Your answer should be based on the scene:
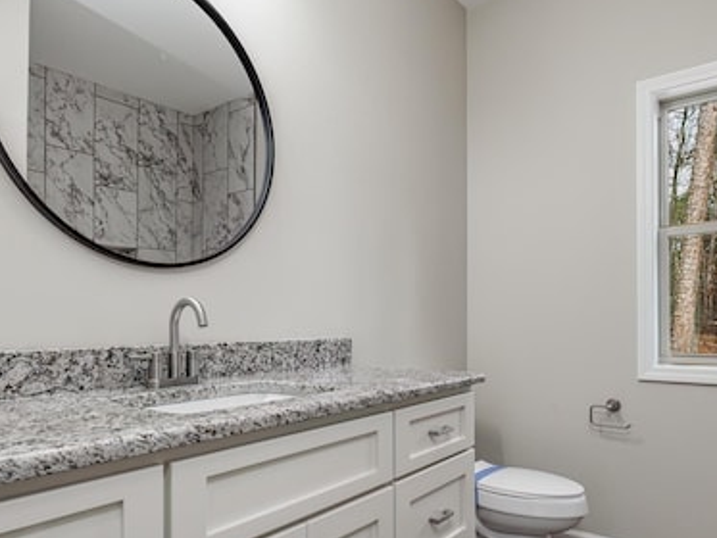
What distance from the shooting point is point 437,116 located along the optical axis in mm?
2660

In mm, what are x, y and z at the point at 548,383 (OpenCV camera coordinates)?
(895, 544, 2459)

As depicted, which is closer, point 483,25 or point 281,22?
point 281,22

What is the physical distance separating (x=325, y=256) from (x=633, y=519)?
1.72 meters

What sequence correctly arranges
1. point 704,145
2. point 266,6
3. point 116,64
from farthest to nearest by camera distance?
point 704,145
point 266,6
point 116,64

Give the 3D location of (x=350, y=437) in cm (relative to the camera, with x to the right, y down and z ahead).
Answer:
(-2, 37, 114)

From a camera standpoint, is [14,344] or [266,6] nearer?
[14,344]

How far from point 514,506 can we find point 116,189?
166cm

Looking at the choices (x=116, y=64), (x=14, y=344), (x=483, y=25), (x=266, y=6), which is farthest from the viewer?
(x=483, y=25)

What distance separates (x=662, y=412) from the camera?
2.16 metres

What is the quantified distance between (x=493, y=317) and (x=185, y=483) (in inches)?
82.2

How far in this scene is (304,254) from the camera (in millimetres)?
1893

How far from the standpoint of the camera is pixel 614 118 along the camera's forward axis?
7.89 ft

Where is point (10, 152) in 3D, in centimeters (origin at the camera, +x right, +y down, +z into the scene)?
(-75, -24, 120)

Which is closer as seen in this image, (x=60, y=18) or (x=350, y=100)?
(x=60, y=18)

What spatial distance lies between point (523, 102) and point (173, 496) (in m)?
2.47

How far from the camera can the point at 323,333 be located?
193cm

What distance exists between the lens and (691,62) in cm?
226

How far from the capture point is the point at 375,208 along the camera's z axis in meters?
2.22

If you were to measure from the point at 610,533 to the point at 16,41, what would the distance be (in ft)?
8.75

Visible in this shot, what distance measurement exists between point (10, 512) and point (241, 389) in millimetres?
801

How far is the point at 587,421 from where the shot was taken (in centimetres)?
234

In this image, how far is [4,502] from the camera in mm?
625
